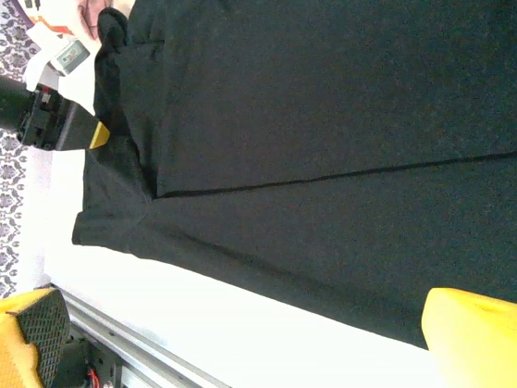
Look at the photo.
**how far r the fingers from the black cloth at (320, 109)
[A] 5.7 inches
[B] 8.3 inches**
[B]

